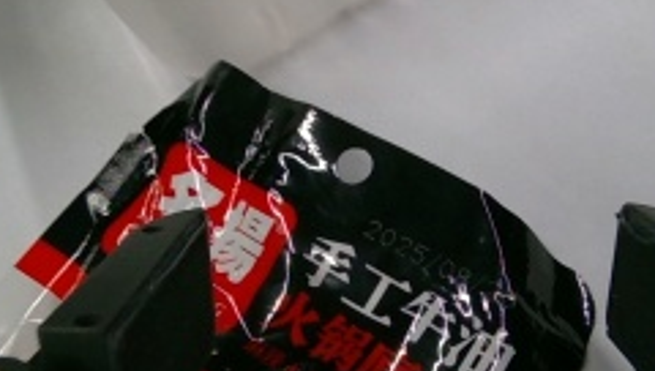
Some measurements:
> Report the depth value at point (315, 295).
11.6 cm
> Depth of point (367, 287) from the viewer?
11.4 cm
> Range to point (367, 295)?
11.3 cm
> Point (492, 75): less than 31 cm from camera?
yes
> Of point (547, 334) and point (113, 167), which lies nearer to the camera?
point (547, 334)
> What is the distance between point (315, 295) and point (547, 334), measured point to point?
4.4 cm
